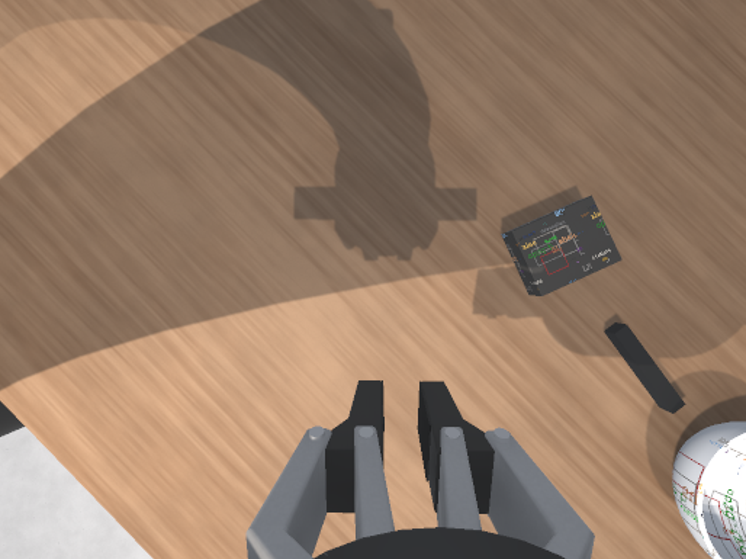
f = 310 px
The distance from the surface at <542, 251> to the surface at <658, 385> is 14 centimeters.
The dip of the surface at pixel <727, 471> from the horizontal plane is 0°.
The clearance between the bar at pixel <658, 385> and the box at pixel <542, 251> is 5 centimeters.
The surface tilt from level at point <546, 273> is 0°.
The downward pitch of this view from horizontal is 90°.
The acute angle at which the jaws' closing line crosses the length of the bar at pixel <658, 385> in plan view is 54°.
